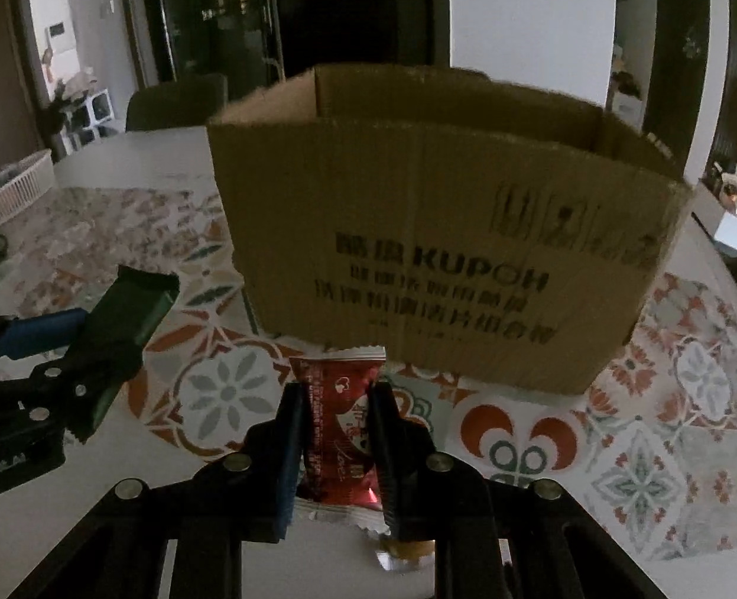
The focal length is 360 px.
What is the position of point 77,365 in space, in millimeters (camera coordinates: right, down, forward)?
(-109, 26, 104)

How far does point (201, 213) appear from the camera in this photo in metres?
0.382

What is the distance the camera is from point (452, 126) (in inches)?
9.60

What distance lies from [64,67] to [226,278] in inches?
90.79

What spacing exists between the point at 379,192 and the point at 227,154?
2.94 inches

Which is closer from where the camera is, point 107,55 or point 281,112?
point 281,112

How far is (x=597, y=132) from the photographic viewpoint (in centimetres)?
20.7

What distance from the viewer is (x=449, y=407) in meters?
0.207

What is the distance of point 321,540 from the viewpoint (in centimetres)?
15.0

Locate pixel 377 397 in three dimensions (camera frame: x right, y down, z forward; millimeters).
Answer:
(3, 28, 103)

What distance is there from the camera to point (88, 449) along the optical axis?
173mm

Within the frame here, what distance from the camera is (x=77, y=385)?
0.099 meters

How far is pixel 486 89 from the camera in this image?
8.59 inches

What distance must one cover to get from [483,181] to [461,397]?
5.23 inches

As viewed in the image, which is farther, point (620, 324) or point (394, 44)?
point (394, 44)

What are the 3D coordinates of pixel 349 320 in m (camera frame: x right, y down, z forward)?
(-0.011, 0.012, 0.212)

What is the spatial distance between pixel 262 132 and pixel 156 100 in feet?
2.787

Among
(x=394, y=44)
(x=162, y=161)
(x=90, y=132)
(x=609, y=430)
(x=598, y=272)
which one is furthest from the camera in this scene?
(x=90, y=132)

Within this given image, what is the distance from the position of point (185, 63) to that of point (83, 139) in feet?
2.543

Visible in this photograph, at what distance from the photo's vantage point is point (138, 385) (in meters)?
0.214

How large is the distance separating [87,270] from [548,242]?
16.55 inches

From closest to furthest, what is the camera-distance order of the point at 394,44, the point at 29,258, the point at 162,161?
1. the point at 29,258
2. the point at 162,161
3. the point at 394,44

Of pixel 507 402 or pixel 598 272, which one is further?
pixel 507 402
